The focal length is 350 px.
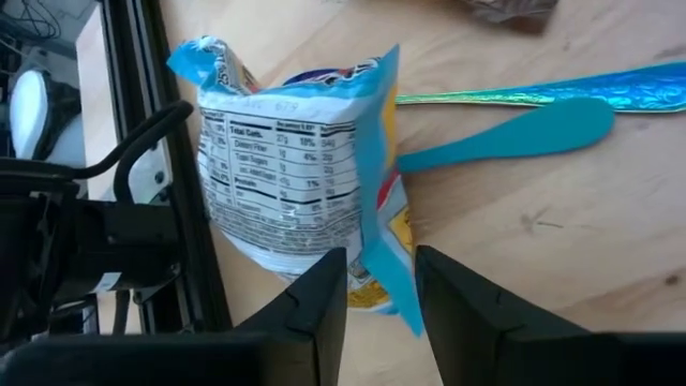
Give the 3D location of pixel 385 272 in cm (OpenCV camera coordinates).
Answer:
(1.5, 2.9, 13.3)

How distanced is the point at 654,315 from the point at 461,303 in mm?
85

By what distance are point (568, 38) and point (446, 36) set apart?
0.051 metres

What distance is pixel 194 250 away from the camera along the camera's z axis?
232 millimetres

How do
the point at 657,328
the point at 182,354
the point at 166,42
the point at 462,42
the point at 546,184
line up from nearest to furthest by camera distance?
the point at 182,354 < the point at 657,328 < the point at 546,184 < the point at 462,42 < the point at 166,42

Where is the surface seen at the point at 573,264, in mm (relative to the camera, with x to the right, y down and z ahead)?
(82, 24, 124)

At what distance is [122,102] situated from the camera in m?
0.320

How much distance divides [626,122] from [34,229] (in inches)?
9.27

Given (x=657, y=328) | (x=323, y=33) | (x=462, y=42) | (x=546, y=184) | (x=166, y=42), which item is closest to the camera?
(x=657, y=328)

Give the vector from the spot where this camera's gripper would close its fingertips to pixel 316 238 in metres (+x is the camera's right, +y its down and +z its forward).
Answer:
(-0.020, -0.005, 0.003)

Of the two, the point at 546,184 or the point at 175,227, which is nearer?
the point at 546,184

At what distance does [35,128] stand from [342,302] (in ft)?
6.361

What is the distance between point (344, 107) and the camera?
9.5cm

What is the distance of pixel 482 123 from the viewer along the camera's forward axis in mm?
149

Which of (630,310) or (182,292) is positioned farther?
(182,292)

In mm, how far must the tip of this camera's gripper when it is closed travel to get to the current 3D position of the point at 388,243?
24

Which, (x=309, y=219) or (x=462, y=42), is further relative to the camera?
(x=462, y=42)

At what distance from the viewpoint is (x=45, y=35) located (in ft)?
7.075

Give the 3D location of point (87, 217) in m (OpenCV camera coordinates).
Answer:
(-0.135, 0.011, 0.179)

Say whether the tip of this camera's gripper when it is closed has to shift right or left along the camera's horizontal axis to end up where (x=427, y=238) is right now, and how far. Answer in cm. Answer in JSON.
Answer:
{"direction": "right", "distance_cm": 2.6}

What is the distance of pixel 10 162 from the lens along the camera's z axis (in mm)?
150

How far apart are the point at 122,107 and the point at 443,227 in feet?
1.029

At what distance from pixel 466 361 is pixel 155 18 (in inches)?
15.17

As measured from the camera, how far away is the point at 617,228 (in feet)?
0.387

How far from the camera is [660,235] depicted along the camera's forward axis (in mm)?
111

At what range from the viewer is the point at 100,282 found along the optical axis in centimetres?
19.8

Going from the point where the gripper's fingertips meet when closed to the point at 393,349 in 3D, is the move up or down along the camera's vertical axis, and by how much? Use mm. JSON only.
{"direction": "down", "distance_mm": 51}
